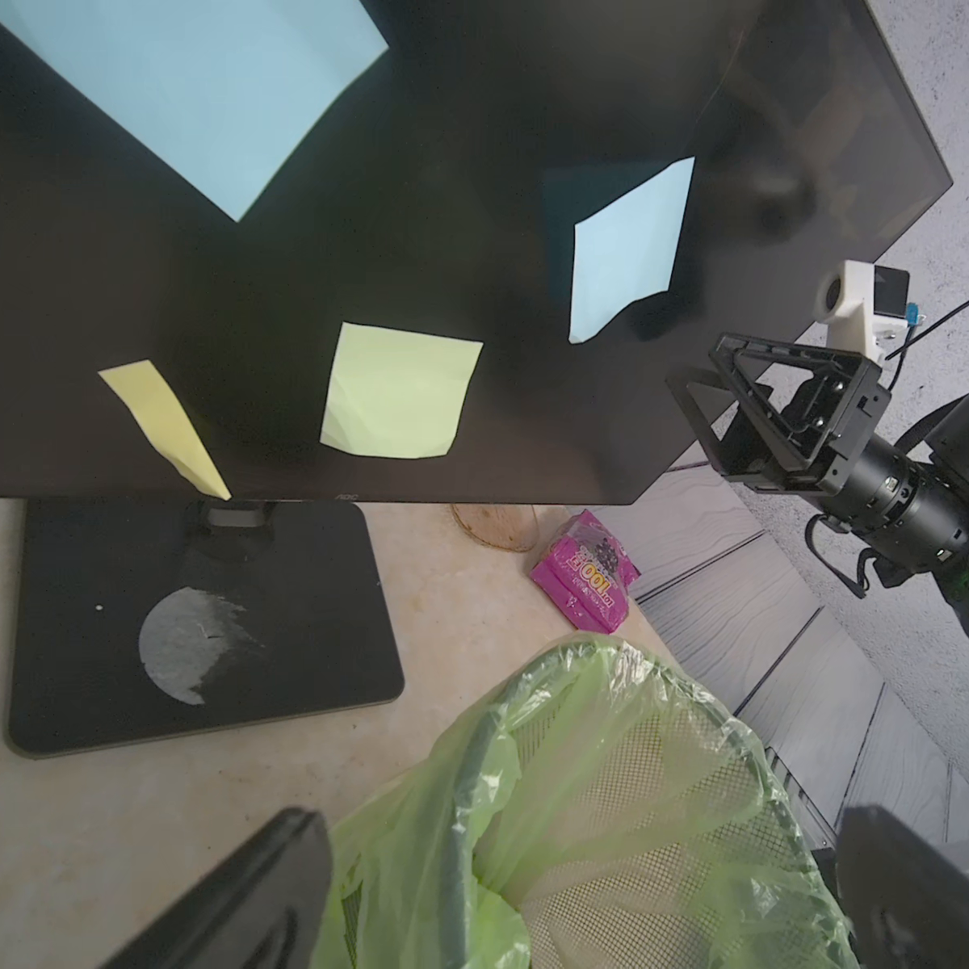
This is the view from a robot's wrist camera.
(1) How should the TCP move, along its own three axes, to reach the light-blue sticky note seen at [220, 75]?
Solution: left by 10.5 centimeters / up by 12.3 centimeters / forward by 14.4 centimeters
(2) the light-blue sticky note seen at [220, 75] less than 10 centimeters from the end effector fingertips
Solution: no
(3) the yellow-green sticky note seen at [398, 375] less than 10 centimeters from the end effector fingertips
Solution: no
